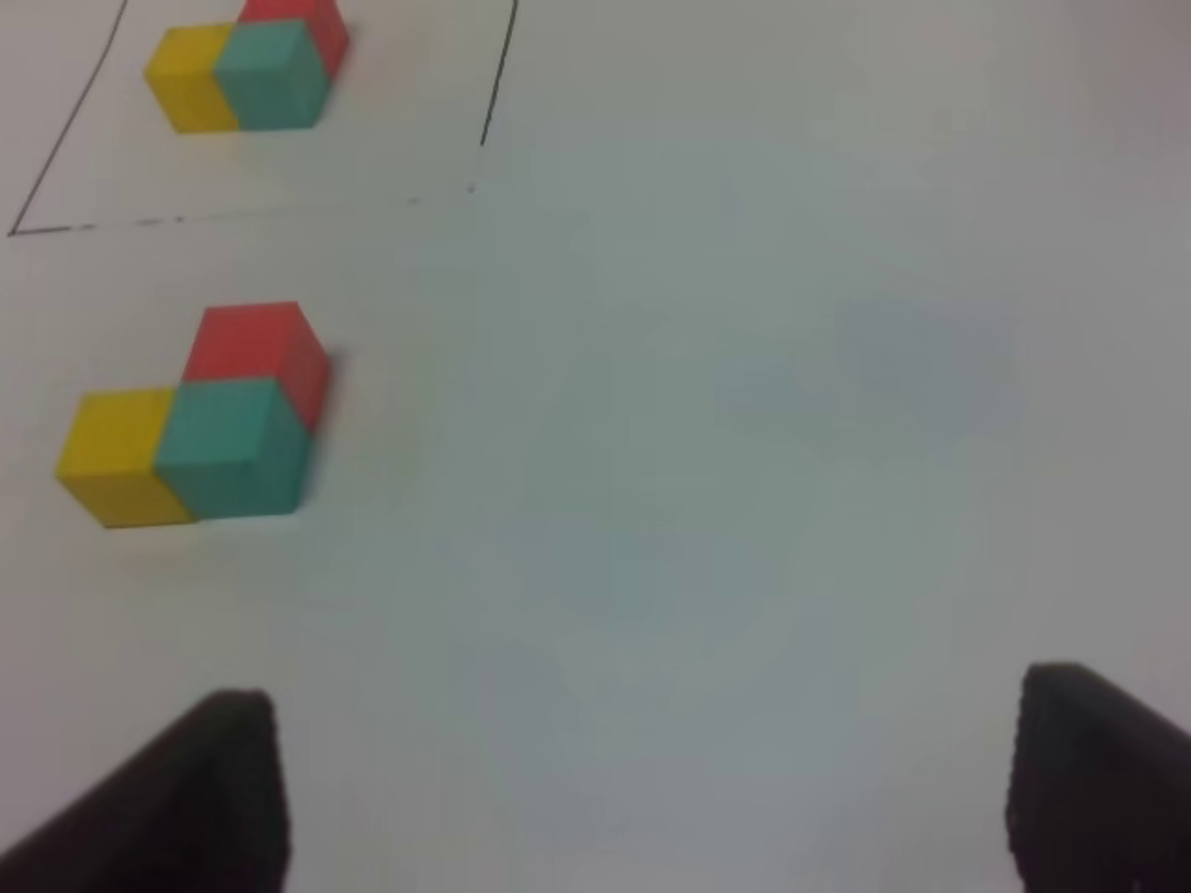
### In a top-bottom mirrored copy of this photo, which side shows the red block at (254, 339), right or left?
left

### If the image were cropped to keep only x < width / 2, would the teal block at (233, 451) be cut out?
no

### Which side of the image has the teal block at (233, 451) in it, left or right?
left

